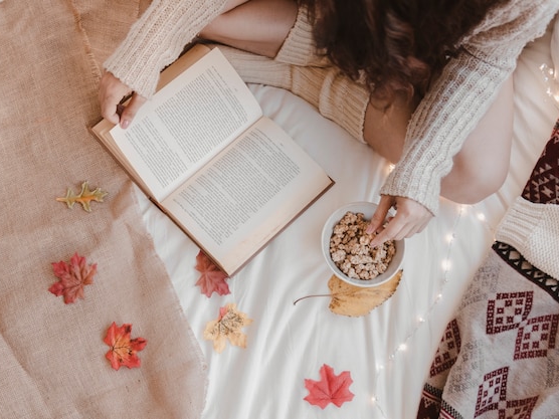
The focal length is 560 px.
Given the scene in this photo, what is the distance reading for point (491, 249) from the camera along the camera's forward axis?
1.11 m

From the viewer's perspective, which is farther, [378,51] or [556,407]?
[556,407]

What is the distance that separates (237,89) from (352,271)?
1.44 ft

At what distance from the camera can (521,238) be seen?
3.54 ft

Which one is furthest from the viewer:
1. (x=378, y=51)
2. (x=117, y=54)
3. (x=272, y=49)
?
(x=272, y=49)

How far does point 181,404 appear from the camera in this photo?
104cm

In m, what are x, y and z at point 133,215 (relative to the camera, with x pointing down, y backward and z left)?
(0.01, -1.15, 0.30)

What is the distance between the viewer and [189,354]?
1.07 m

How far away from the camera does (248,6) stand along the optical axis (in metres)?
1.11

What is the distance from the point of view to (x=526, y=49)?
1.23m

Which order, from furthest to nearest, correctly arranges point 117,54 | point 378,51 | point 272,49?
point 272,49
point 117,54
point 378,51

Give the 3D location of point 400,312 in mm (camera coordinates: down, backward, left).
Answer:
(202, -1087, -236)

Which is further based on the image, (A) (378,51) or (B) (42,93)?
(B) (42,93)

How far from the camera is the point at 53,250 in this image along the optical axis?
1124 mm

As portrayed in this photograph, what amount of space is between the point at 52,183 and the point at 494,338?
934mm

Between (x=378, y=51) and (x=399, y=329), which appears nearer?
(x=378, y=51)

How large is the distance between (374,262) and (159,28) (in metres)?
0.58

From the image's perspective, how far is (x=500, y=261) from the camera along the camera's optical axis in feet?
3.57

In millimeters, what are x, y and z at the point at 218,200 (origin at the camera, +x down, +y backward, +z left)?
(-18, -1108, 121)

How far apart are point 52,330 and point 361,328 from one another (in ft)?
1.98

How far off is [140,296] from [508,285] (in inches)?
28.2

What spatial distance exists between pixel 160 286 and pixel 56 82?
20.1 inches

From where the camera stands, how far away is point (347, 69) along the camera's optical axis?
2.60 ft
